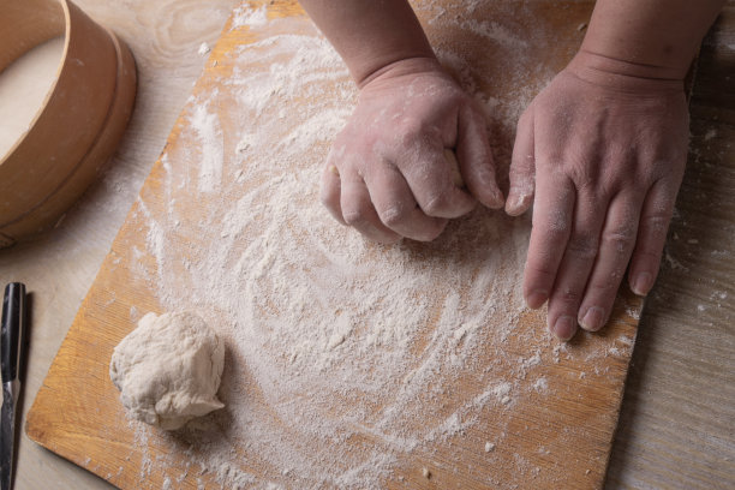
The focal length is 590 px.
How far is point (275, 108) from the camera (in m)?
0.454
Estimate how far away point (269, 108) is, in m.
0.457
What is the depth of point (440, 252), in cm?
37.9
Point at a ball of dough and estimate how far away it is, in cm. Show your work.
Position in the image: (168, 369)
Edge pixels: (143, 420), (196, 316)
Apparent span = sqrt((196 - 143)**2 + (420 - 316)**2) = 117 px
Real span ~ 7.7 cm
Distance from the camera = focal length * real span / apparent span = 590 * 7.7 / 117 = 38.8 cm
